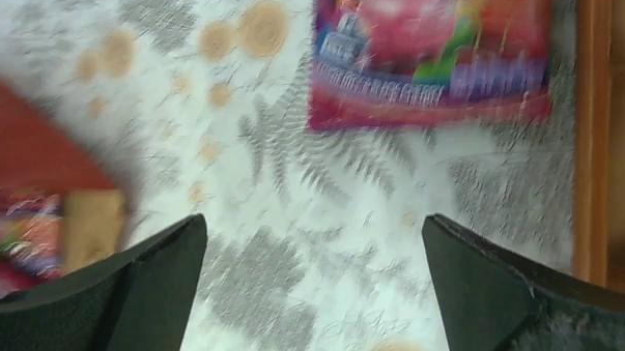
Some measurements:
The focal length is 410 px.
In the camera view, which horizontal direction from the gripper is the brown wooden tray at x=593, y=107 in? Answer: right
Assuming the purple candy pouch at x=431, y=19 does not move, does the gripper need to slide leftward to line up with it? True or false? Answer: False
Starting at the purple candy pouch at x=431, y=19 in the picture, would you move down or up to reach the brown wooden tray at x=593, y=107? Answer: down
